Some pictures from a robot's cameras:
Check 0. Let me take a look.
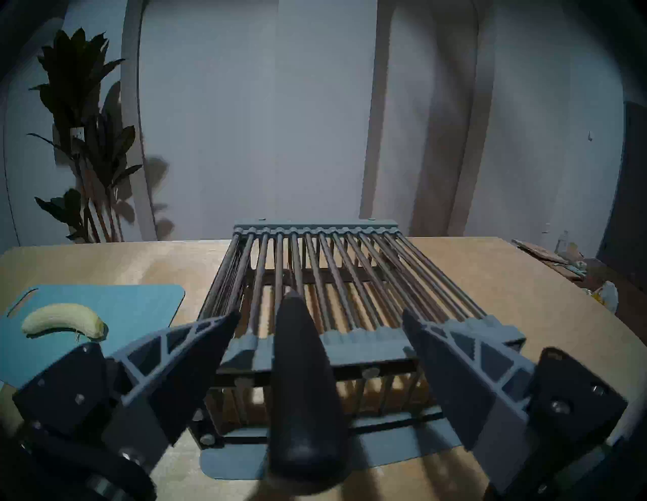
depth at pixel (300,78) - 114.6cm
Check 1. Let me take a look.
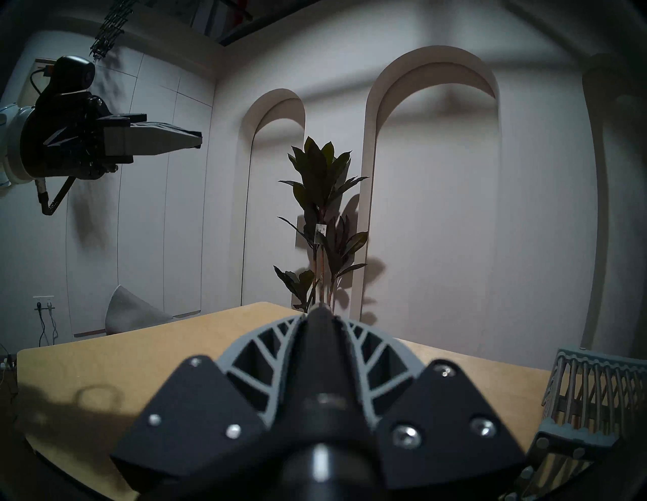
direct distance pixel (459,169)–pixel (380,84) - 78.3cm
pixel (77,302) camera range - 161.0cm
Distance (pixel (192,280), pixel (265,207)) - 111.0cm
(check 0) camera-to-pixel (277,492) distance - 12.7cm
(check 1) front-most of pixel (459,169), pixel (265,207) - pixel (459,169)
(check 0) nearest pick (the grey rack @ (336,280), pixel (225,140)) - the grey rack @ (336,280)
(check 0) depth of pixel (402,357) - 12.4cm
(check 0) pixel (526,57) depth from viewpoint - 121.6cm
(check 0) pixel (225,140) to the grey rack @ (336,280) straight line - 147.1cm
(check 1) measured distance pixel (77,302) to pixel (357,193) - 229.2cm
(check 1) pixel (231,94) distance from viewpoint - 229.4cm
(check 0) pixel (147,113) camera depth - 124.0cm
